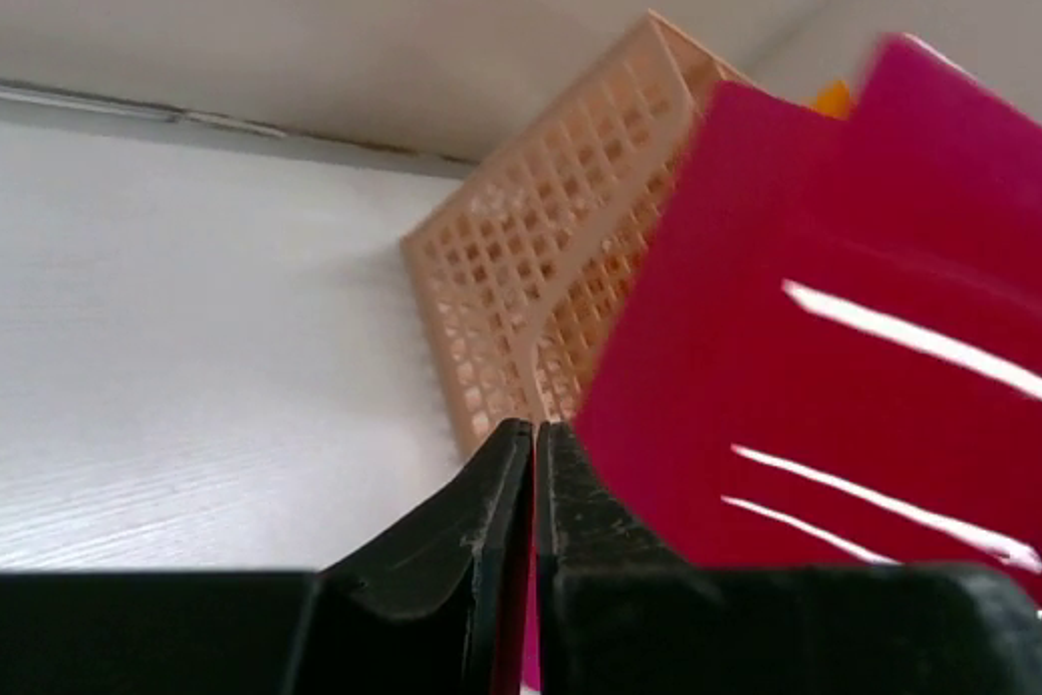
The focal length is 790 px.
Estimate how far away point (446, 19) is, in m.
0.603
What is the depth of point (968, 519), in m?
0.302
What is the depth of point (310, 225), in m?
0.586
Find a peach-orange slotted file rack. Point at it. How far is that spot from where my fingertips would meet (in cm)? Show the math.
Where the fingertips would meet: at (535, 434), depth ~ 14.9 cm
Peach-orange slotted file rack: at (527, 262), depth ~ 55.6 cm
Ahead = object depth - fingertip depth = 55.6 - 14.9 = 40.7 cm
Right of the fingertips ~ -2.2 cm
Down from the fingertips ~ -7.7 cm
Distance = sqrt(ahead**2 + right**2 + down**2) = sqrt(40.7**2 + (-2.2)**2 + (-7.7)**2) = 41.5 cm
